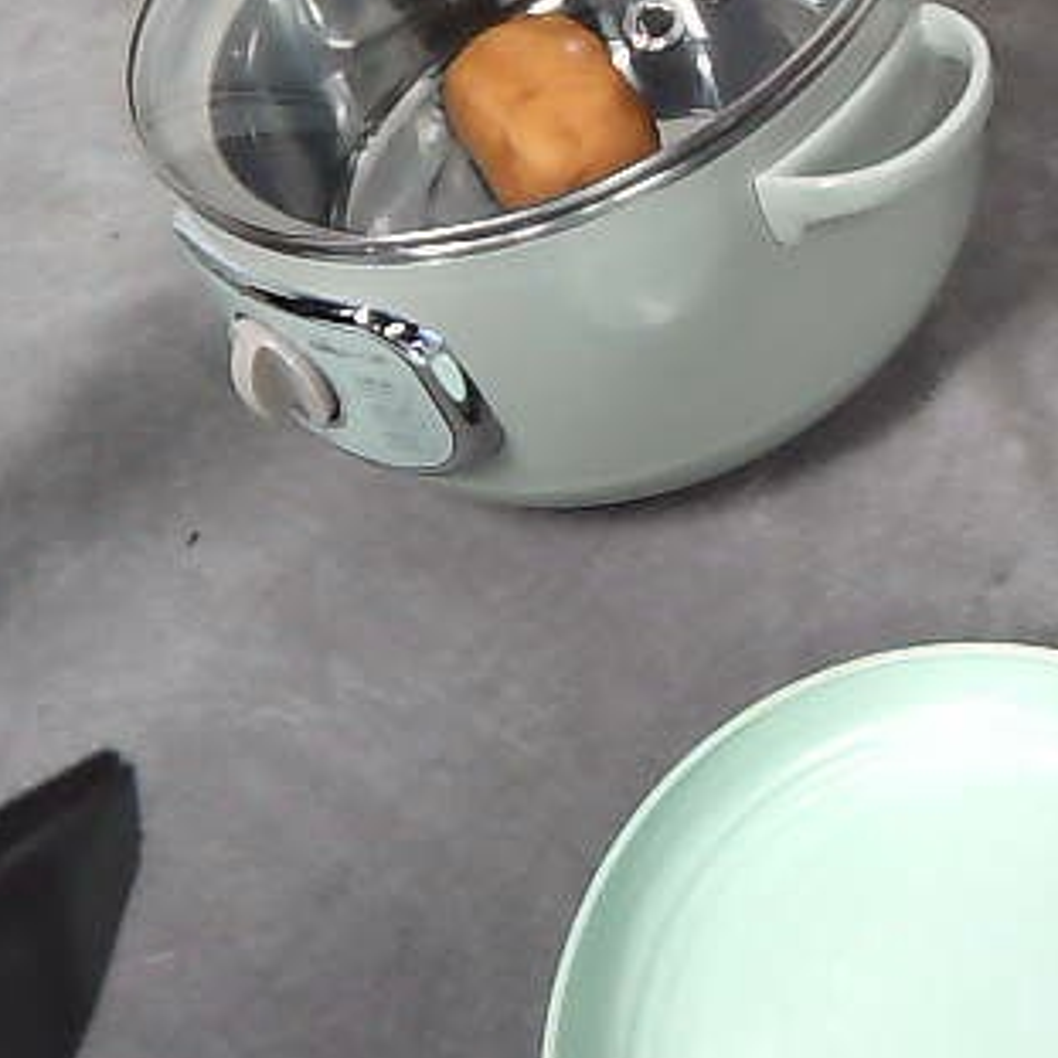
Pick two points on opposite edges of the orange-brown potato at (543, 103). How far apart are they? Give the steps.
Actual size ~ 5.4 cm
Edges: (464, 143), (613, 69)
Size in pixels = sqrt((613 - 464)**2 + (143 - 69)**2) = 166 px
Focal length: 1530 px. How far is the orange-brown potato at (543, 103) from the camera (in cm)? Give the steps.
Depth = focal length * actual size / size in pixels = 1530 * 5.4 / 166 = 49.8 cm
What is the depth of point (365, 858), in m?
0.44
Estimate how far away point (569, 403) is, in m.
0.42
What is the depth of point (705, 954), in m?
0.39
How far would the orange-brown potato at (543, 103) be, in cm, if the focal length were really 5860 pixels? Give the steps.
Depth = focal length * actual size / size in pixels = 5860 * 5.4 / 166 = 190.6 cm
